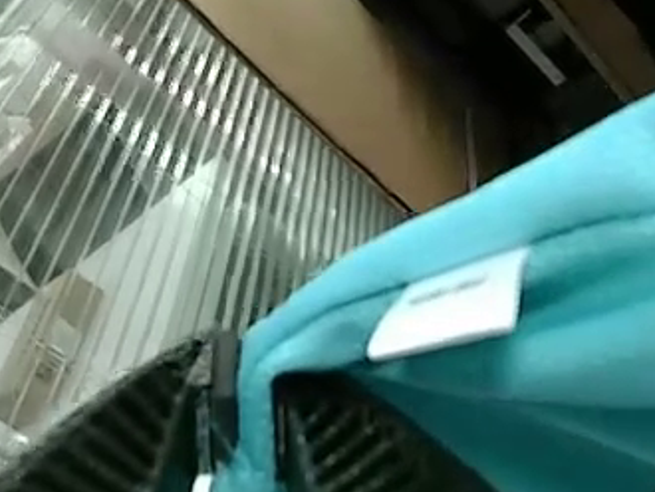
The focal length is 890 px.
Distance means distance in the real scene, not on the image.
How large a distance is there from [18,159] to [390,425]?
1004 mm

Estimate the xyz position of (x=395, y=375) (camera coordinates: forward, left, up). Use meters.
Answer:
(0.121, -0.009, -0.017)

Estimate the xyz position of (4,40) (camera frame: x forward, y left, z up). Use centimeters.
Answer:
(112.0, 41.1, 26.2)

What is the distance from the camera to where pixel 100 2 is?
133.4 centimetres

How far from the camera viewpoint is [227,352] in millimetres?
125

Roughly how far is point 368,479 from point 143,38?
1364 millimetres

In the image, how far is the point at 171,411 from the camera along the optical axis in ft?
0.362

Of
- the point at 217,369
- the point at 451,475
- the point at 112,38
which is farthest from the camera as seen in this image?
the point at 112,38

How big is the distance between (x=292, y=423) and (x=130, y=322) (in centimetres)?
95.5

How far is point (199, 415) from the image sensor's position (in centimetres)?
11.8

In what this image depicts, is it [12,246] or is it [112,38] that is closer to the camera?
[12,246]

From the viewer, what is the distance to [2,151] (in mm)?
1022

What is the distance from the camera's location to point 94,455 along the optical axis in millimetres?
100

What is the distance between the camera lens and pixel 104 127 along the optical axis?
119.1 centimetres

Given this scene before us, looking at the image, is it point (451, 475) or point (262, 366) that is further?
point (262, 366)

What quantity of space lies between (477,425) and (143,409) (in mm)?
46

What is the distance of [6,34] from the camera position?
1.130 metres
